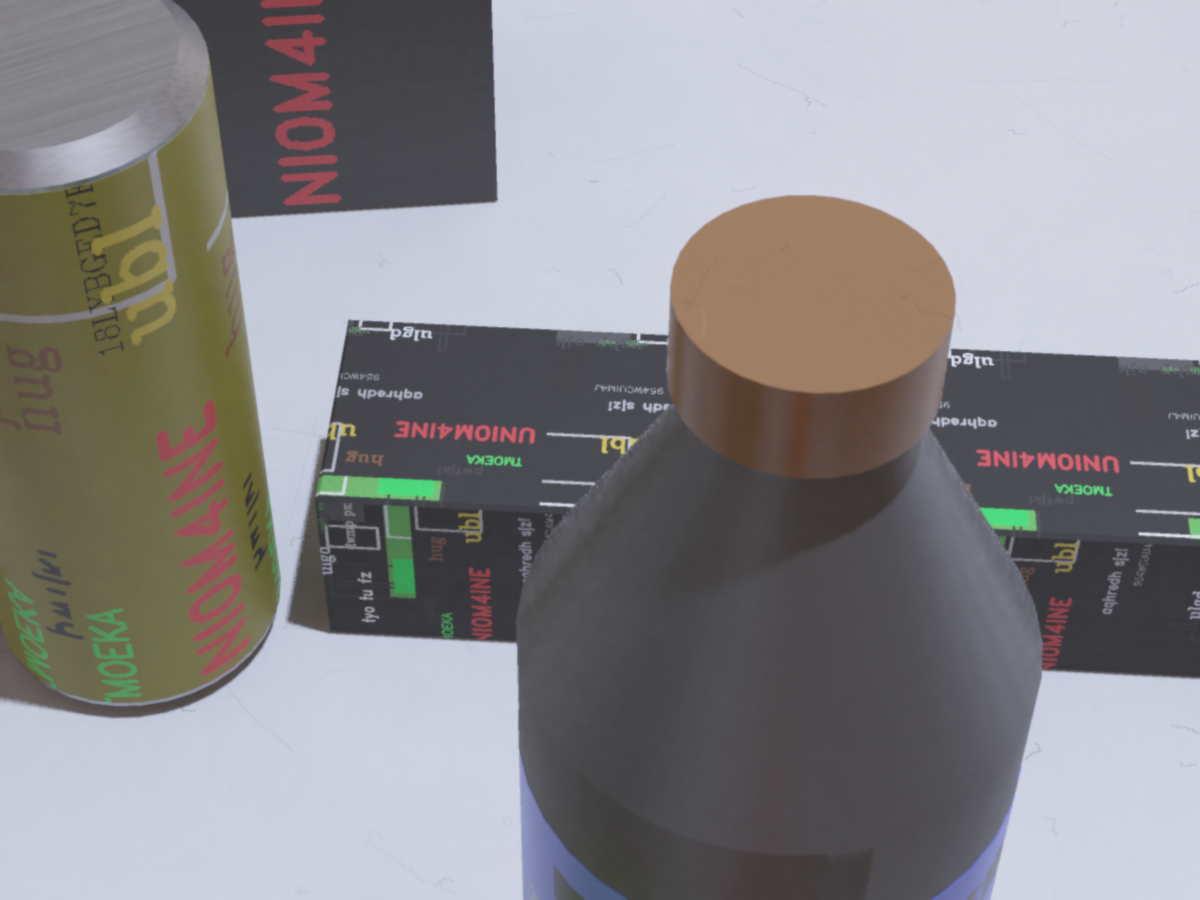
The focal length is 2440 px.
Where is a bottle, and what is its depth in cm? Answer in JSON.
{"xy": [780, 599], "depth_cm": 26.6}
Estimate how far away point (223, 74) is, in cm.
51.4
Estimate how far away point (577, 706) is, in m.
0.284
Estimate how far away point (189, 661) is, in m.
0.444
